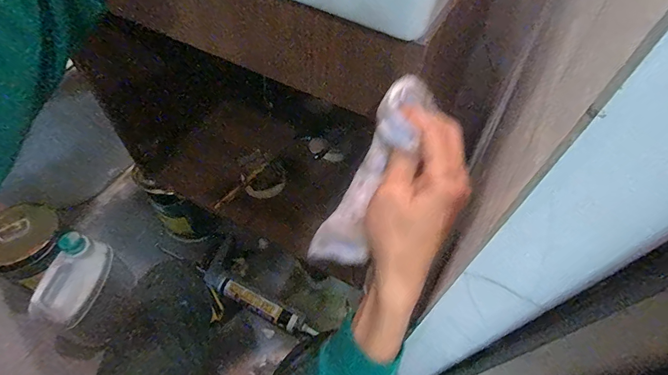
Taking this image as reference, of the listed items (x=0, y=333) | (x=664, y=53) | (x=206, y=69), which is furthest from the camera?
(x=0, y=333)

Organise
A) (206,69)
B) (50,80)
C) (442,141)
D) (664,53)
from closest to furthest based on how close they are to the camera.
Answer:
(664,53) < (442,141) < (50,80) < (206,69)

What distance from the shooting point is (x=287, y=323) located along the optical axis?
2.889 feet

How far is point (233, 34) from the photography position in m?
0.743

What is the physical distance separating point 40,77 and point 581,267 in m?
0.404

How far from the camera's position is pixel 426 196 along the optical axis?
272 mm

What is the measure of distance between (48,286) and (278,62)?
24.23 inches

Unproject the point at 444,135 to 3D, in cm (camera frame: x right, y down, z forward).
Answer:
(8.1, -3.8, 28.5)

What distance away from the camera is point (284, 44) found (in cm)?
79.0

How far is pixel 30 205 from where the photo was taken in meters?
0.873

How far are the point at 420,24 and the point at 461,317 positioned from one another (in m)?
0.221

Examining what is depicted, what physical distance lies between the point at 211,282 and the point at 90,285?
0.244 meters

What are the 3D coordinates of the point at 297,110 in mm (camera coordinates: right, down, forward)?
(-82, -175, 881)

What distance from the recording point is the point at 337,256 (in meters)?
0.342

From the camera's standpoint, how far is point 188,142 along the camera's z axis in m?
0.847

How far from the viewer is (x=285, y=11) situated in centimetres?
73.4

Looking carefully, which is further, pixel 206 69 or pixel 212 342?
pixel 212 342

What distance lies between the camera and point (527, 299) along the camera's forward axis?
0.229 m

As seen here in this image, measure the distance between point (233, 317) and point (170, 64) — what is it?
561mm

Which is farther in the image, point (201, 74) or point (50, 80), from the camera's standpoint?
point (201, 74)

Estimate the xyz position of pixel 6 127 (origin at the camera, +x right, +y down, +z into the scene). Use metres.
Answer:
(-0.269, -0.049, 0.319)

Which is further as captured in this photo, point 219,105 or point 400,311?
point 219,105

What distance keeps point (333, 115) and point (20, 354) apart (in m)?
0.871
